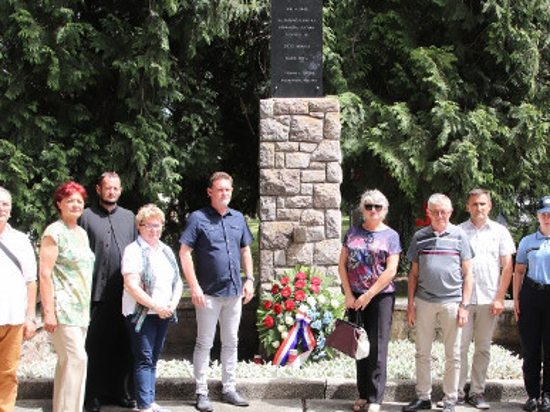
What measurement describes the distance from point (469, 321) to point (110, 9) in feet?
20.7

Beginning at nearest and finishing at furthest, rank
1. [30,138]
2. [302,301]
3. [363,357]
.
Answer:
[363,357] < [302,301] < [30,138]

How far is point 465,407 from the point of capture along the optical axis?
202 inches

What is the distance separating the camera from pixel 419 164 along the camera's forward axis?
29.5ft

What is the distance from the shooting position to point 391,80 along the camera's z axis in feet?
32.3

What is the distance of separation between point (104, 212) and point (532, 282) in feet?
10.0

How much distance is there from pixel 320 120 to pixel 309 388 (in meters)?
2.54

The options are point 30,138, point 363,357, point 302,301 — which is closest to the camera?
point 363,357

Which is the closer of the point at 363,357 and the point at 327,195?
the point at 363,357

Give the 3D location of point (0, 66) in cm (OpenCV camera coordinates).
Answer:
(-302, -155, 827)

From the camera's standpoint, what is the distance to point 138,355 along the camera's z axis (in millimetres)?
4848

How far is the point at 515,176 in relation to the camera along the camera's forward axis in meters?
9.34

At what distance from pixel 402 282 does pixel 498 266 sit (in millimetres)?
6402

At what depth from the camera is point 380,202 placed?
498 centimetres

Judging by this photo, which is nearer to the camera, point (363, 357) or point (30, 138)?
point (363, 357)

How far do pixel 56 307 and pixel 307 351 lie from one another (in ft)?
7.67

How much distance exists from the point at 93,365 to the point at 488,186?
6021mm

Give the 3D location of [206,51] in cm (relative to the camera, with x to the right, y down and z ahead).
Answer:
(-93, -212, 1005)

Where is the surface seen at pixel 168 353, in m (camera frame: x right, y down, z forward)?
(-1.04, 1.45, 7.17)

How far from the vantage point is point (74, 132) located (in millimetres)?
8828

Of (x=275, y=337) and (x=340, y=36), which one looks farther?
(x=340, y=36)

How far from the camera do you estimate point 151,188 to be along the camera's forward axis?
8756 mm

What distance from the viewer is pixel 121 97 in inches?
349
